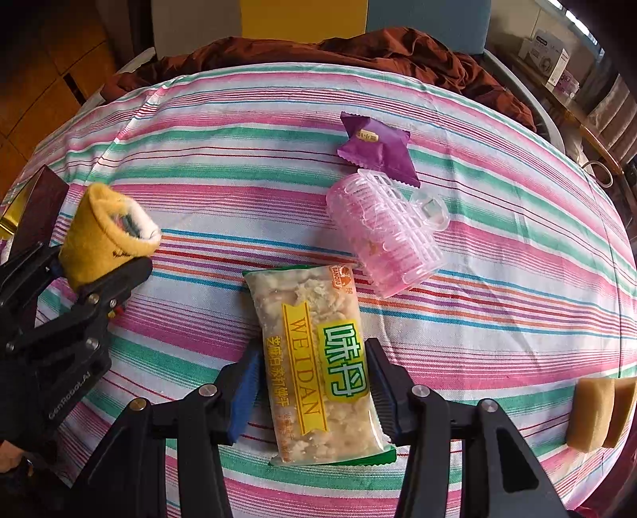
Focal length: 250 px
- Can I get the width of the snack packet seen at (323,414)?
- 44 millimeters
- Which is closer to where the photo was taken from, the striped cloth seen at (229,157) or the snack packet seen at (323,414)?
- the snack packet
